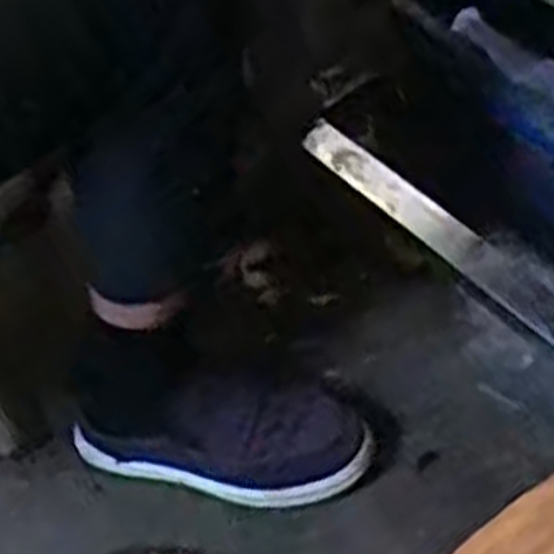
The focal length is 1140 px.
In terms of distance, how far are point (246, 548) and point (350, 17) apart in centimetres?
46.4

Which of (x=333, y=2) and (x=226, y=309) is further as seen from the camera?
(x=226, y=309)

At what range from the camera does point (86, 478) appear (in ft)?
3.42

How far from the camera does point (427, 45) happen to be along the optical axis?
3.461 feet

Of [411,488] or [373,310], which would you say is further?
[373,310]

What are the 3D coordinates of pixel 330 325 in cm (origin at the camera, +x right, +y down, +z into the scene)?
(5.2, 4.7, 110.5)

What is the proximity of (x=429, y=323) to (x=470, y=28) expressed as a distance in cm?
29.1

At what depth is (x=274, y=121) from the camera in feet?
3.41

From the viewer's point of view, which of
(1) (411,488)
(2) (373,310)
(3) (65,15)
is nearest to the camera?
(3) (65,15)

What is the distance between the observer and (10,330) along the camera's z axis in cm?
102.0

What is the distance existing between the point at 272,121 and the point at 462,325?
10.04 inches

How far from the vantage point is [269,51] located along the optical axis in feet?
3.28

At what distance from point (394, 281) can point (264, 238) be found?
0.13m

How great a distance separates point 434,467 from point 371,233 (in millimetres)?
248

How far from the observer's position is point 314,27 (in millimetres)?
991

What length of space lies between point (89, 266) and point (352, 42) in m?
0.31

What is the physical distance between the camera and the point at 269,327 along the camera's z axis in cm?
109.7

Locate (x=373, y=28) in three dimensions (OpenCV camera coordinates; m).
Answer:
(0.087, -0.224, 1.012)

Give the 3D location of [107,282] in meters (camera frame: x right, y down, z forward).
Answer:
(-0.150, 0.005, 1.035)

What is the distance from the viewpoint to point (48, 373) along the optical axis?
1033 millimetres

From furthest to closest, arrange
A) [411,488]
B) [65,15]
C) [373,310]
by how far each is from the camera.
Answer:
[373,310] → [411,488] → [65,15]

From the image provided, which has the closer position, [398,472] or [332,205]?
[398,472]

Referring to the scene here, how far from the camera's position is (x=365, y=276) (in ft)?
3.62
